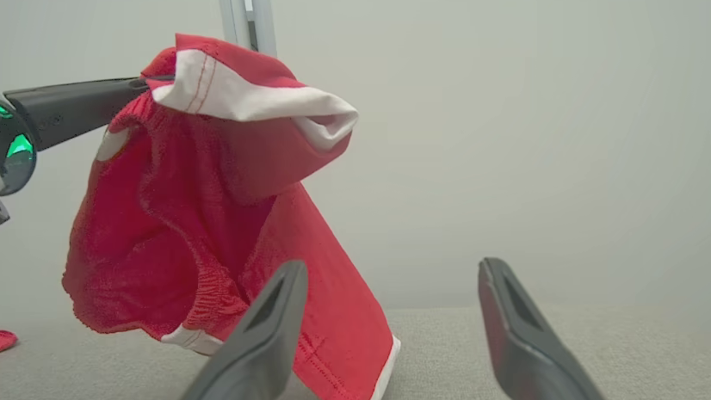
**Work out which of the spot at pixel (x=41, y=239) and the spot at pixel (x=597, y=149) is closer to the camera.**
The spot at pixel (x=597, y=149).

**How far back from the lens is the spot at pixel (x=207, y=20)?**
0.73 meters.

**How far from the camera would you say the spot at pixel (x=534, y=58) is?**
0.67 meters.

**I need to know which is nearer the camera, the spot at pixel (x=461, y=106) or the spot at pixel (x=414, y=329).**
The spot at pixel (x=414, y=329).

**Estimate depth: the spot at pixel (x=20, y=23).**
0.76 meters.

